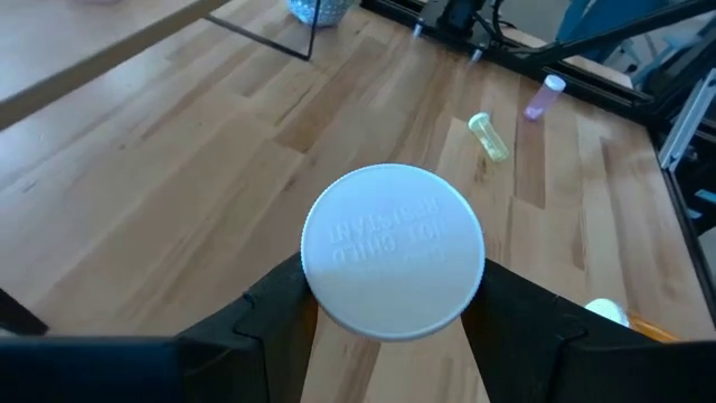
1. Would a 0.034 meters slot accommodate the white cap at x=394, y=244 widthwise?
No.
